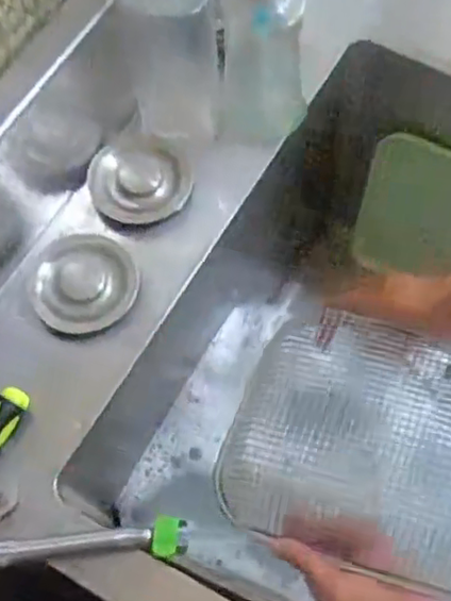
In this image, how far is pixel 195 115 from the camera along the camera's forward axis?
2.243ft

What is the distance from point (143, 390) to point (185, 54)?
0.316 meters

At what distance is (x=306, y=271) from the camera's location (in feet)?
2.996

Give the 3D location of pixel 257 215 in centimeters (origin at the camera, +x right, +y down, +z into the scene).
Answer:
(4.2, -10.0, 85.4)

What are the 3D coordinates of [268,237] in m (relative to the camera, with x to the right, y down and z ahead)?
(0.057, -0.076, 0.881)

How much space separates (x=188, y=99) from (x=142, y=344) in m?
0.256

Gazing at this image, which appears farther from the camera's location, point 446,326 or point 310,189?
point 310,189

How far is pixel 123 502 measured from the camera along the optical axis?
654 millimetres

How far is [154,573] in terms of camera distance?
456mm

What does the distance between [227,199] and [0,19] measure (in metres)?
0.212

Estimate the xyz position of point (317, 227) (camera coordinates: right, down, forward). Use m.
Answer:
(0.116, -0.087, 0.858)

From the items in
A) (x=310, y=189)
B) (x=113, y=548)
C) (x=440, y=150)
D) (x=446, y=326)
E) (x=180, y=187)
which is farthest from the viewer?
(x=310, y=189)

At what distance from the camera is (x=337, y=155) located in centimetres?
76.4

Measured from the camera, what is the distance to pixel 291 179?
0.804m

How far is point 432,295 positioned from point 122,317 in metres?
0.245

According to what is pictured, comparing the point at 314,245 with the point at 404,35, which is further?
the point at 314,245

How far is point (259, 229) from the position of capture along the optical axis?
2.860ft

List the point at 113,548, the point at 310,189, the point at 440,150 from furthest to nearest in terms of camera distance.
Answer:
1. the point at 310,189
2. the point at 440,150
3. the point at 113,548

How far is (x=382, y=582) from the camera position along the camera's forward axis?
0.456 meters

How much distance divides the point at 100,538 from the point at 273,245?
510 millimetres

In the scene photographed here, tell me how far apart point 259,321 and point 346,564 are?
0.307 meters

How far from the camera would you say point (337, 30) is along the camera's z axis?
74.0cm

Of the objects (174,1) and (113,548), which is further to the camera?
(174,1)
